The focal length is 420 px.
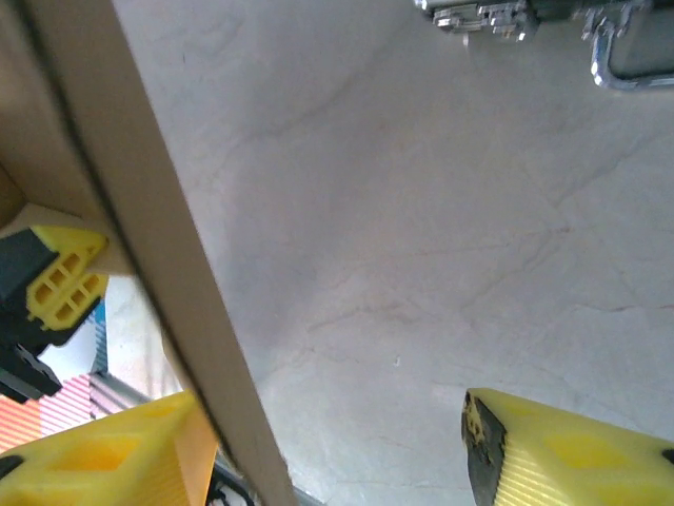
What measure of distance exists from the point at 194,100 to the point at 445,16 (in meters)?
0.32

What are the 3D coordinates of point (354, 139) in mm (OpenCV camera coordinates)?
(18, -94, 341)

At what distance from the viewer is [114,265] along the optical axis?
0.27 m

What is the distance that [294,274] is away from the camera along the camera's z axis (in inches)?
15.57

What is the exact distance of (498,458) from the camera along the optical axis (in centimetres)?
7.4

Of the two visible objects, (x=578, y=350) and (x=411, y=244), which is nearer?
(x=578, y=350)

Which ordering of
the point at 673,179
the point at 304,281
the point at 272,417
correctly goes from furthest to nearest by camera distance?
the point at 272,417 → the point at 304,281 → the point at 673,179

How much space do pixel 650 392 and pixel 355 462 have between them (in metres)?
0.24

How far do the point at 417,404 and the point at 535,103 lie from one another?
23.2cm

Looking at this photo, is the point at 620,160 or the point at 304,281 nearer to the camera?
the point at 620,160

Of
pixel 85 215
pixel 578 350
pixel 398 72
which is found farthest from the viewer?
pixel 398 72

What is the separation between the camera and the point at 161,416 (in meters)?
0.08

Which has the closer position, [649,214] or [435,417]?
[649,214]

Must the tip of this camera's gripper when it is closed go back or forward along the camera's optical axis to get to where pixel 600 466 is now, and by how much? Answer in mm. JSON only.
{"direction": "back", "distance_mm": 28}

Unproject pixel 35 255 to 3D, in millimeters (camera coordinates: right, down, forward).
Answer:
(-169, 1, 234)

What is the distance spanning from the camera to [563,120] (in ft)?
0.82

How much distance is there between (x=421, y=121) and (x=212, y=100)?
251 mm

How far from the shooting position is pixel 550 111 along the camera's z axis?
25.3cm

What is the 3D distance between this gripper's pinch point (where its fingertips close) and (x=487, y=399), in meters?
0.03

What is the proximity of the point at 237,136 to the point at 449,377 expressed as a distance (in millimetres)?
306

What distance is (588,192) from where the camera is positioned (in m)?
0.24

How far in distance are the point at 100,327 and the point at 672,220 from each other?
0.77 metres

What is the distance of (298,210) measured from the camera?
1.265ft

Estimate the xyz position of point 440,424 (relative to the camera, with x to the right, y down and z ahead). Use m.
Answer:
(0.084, 0.131, 0.317)

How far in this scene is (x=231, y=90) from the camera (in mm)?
427

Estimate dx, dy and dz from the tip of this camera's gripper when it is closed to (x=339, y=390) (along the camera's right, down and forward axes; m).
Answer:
(0.005, 0.088, 0.282)

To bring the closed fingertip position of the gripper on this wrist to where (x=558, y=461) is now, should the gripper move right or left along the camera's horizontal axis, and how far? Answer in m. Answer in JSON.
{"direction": "right", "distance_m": 0.033}
